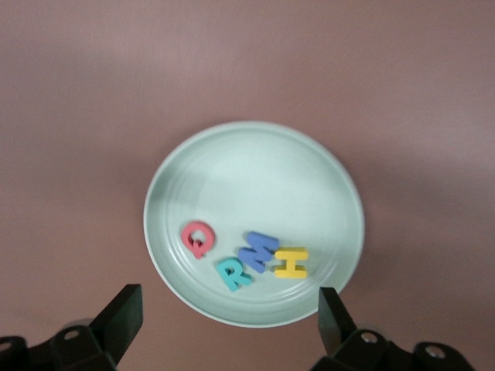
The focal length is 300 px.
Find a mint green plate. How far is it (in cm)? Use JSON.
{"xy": [255, 154], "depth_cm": 27.4}
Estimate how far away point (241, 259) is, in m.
0.294
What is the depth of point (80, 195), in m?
0.311
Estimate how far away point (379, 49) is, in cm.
24.5
